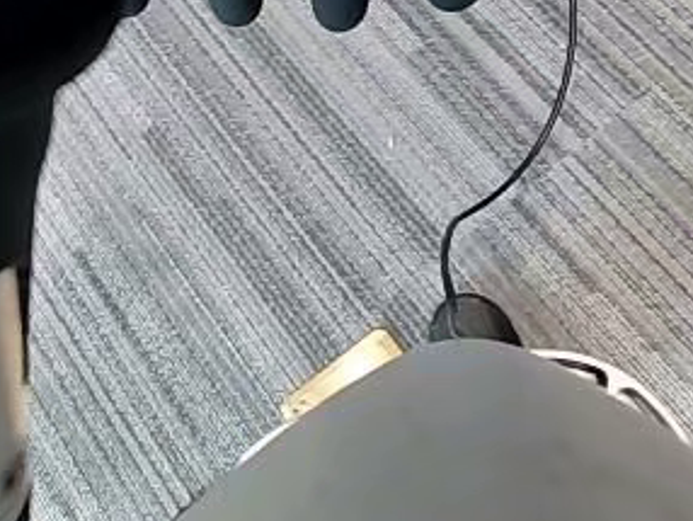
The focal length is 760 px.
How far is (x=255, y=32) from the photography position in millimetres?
624

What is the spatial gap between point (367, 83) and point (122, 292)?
0.863 ft

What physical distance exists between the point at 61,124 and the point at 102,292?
15.6 cm

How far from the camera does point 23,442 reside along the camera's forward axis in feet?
0.313

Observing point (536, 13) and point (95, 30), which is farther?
point (536, 13)

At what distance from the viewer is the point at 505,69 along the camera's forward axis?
0.585 metres

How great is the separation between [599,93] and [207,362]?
1.174ft

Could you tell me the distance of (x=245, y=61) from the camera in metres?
0.623

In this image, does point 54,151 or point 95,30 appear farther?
point 54,151

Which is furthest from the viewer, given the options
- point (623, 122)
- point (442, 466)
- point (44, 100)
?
point (623, 122)

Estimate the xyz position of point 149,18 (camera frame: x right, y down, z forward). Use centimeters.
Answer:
(-17.3, -21.4, 64.3)

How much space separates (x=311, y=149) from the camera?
1.984ft

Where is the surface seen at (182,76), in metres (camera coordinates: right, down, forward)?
(-0.140, -0.158, 0.632)

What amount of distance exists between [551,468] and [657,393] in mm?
427

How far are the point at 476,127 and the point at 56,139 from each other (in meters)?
0.358

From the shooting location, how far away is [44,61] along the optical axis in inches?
2.46

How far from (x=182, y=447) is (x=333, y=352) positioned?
0.458 ft

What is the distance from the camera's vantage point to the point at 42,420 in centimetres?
62.1

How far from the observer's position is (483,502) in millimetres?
151

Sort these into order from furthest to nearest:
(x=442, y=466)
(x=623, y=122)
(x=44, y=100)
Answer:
(x=623, y=122) → (x=442, y=466) → (x=44, y=100)

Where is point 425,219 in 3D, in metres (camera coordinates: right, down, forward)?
(0.059, -0.032, 0.583)

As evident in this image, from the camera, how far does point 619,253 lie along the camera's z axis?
0.558 m
